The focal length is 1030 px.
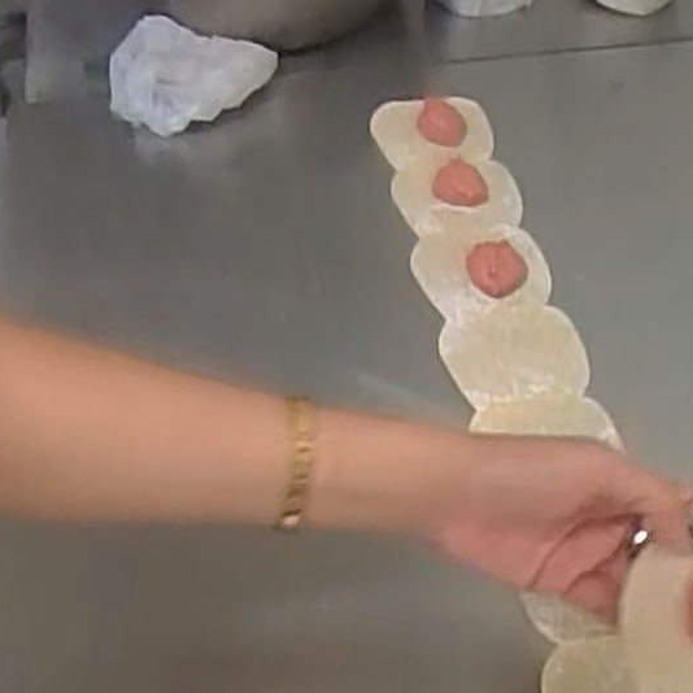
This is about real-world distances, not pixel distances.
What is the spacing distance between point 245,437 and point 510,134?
46.6 cm

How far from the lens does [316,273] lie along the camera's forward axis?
0.690m

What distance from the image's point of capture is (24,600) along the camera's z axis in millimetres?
507

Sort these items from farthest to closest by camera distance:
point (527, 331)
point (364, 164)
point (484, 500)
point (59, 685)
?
point (364, 164)
point (527, 331)
point (59, 685)
point (484, 500)

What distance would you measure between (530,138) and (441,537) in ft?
1.453

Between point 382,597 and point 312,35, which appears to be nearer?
point 382,597

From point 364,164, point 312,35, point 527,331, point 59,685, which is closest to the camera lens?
point 59,685

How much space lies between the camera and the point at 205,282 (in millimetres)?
687

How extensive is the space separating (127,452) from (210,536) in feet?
0.504

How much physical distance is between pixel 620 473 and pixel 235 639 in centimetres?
23.0

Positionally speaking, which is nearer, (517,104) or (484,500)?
(484,500)

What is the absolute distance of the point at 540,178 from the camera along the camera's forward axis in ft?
2.591

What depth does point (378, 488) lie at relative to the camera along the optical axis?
16.75 inches

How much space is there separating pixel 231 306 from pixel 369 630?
0.228 m

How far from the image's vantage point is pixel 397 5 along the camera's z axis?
2.801ft

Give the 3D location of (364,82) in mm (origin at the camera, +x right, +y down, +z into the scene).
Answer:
(14, -214, 821)

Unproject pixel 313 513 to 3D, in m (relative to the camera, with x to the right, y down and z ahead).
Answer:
(-0.014, 0.068, 0.430)

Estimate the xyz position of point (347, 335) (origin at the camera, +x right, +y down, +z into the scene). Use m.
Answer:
(0.000, -0.007, 0.656)

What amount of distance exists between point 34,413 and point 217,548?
18.5cm

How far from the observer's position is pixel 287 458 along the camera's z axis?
0.414 m

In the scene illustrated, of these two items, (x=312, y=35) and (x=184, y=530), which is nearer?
(x=184, y=530)

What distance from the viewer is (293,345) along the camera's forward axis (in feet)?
2.170

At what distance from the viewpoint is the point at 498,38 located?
0.867 m
